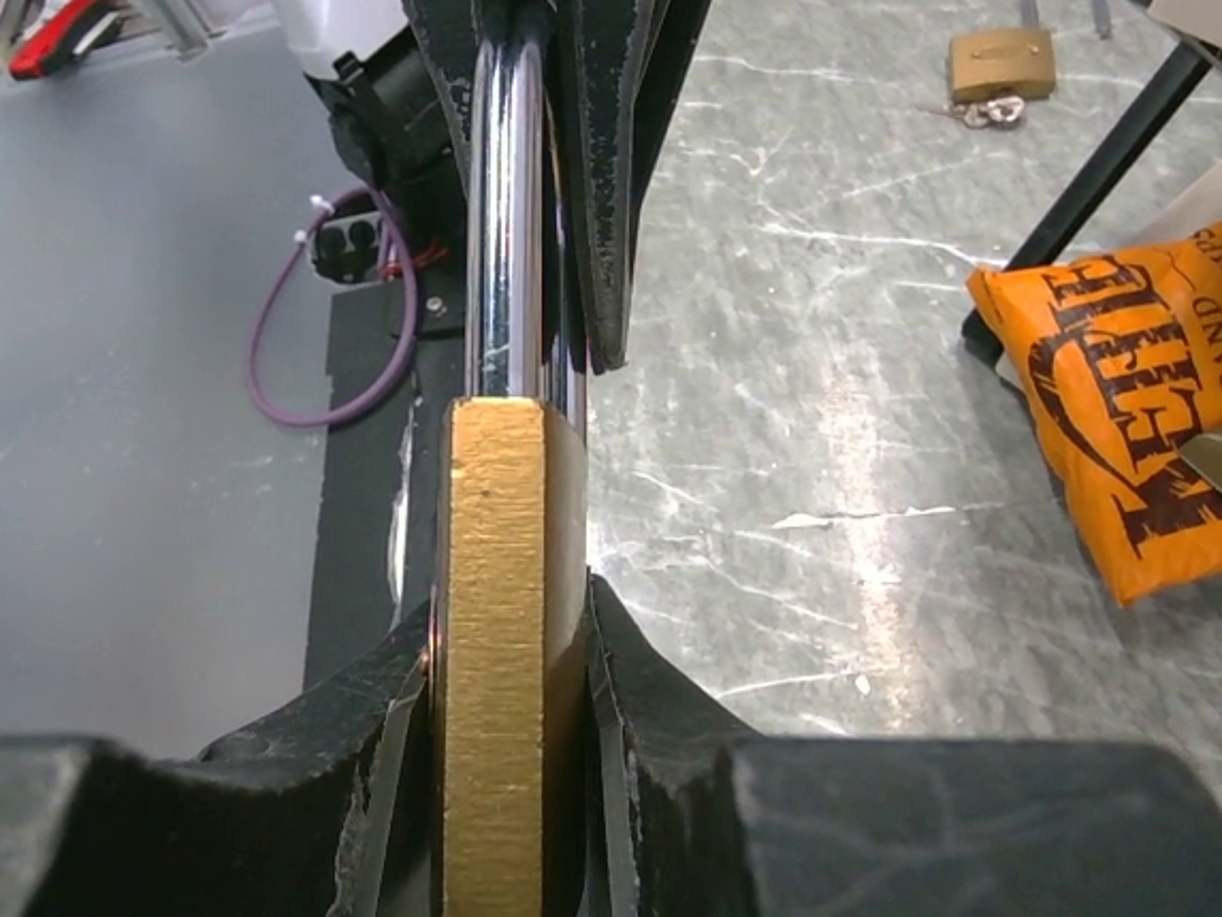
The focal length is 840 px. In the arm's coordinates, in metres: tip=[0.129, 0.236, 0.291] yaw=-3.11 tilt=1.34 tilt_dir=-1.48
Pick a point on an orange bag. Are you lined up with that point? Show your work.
Orange bag: at (1110, 340)
Spot straight below the gripper: (686, 788)
Offset right in the image ≈ 0.204 m
Offset up in the image ≈ 0.176 m
Image right, in the arm's axes = (cos(yaw), sin(yaw)) = (cos(-3.11), sin(-3.11)) = (-1.000, -0.032)
Image up, in the arm's axes = (-sin(yaw), cos(yaw)) = (0.032, -1.000)
Move = offset right × image right + offset up × image up = 0.204 × (-1.000, -0.032) + 0.176 × (0.032, -1.000) = (-0.198, -0.183) m
New position = tip + move = (0.129, 0.236) + (-0.198, -0.183) = (-0.069, 0.053) m
Length of the move = √((-0.198)² + (-0.183)²) = 0.270 m
Lined up (within 0.02 m)? 0.270 ≥ 0.02, so no
